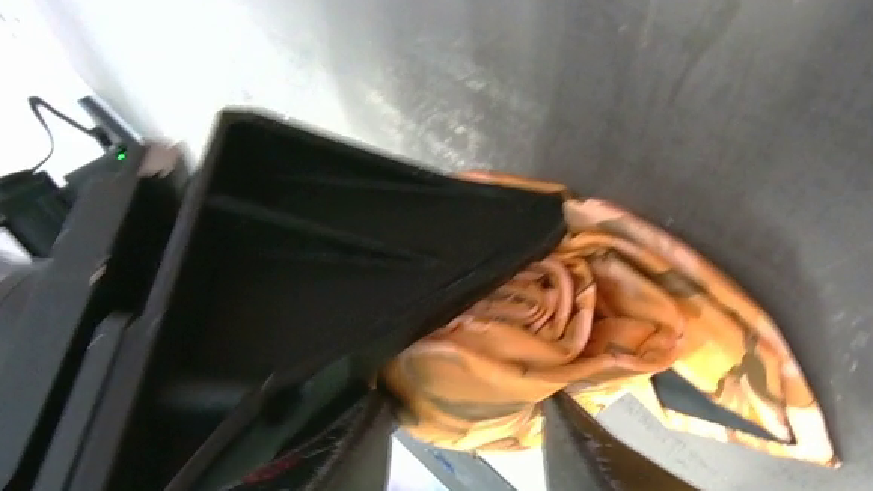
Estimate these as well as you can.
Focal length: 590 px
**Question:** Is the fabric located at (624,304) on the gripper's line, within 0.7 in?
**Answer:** nope

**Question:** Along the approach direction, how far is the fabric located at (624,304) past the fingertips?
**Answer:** 0.4 in

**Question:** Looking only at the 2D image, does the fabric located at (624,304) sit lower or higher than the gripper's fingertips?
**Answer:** higher

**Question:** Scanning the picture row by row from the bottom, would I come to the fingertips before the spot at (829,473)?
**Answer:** nope

